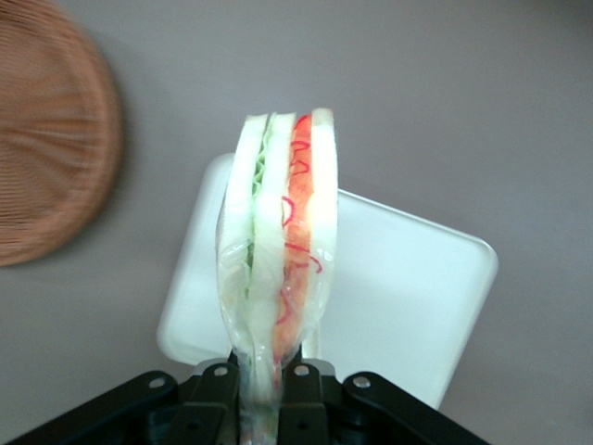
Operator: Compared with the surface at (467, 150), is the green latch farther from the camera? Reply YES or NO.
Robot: This photo doesn't show any green latch.
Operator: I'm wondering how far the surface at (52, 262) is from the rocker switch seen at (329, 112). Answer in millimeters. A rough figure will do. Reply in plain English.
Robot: I can't spot any rocker switch.
